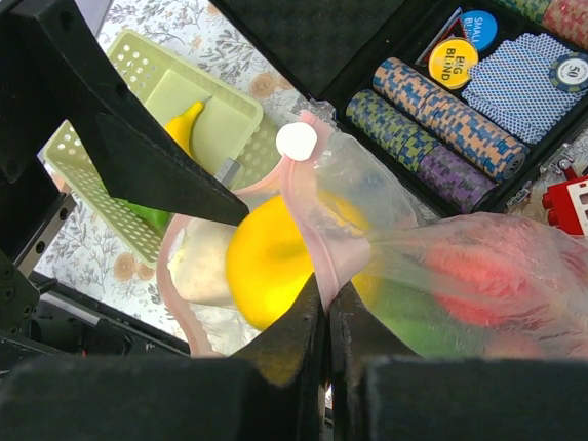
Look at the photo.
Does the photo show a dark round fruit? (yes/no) no
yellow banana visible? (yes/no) yes
